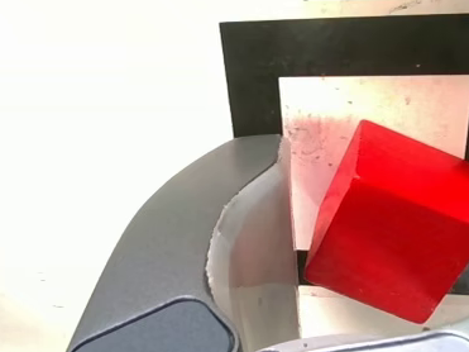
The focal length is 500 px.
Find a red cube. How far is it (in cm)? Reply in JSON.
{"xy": [402, 220], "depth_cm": 13.6}
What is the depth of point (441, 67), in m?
0.152
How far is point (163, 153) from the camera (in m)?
0.186
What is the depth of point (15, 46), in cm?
17.4
